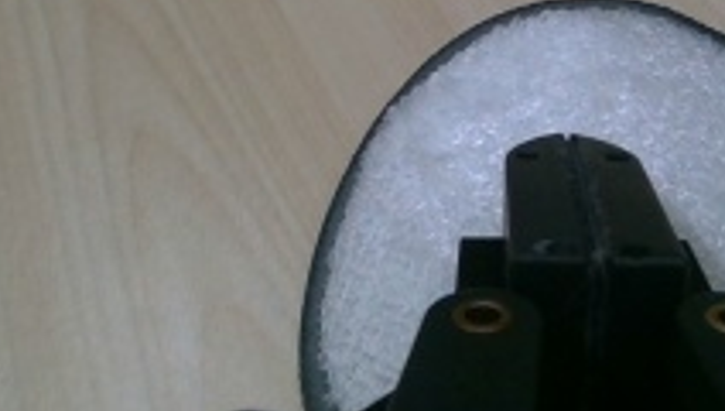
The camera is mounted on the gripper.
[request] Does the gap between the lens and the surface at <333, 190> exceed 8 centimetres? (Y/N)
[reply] Y
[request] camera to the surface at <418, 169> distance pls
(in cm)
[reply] 13.8 centimetres
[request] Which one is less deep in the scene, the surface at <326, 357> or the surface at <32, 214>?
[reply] The surface at <326, 357>
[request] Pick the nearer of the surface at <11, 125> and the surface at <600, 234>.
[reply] The surface at <600, 234>
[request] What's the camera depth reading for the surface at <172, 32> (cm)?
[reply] 17.3 centimetres
